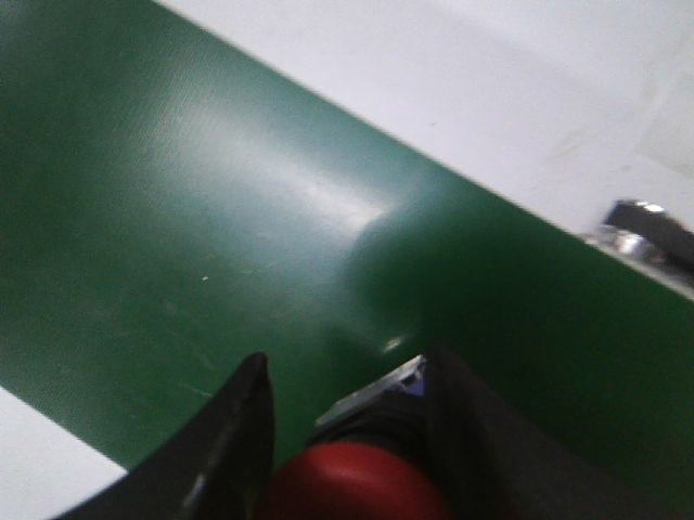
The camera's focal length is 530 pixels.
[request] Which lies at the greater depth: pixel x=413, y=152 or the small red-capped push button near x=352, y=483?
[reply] pixel x=413, y=152
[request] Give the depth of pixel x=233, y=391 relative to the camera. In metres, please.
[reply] ~0.09m
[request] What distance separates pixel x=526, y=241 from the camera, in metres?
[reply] ~0.17m
